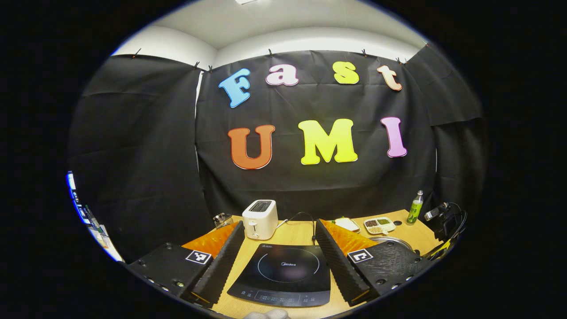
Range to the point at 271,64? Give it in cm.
Roughly 77 cm.

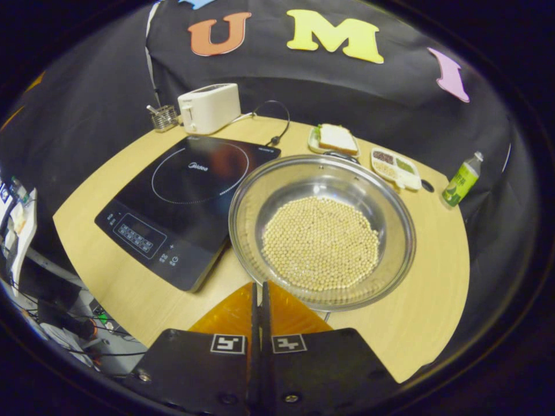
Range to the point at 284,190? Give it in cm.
Roughly 32 cm.

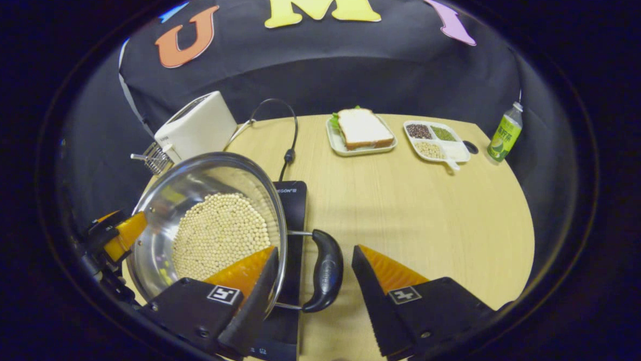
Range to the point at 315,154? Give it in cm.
Roughly 38 cm.

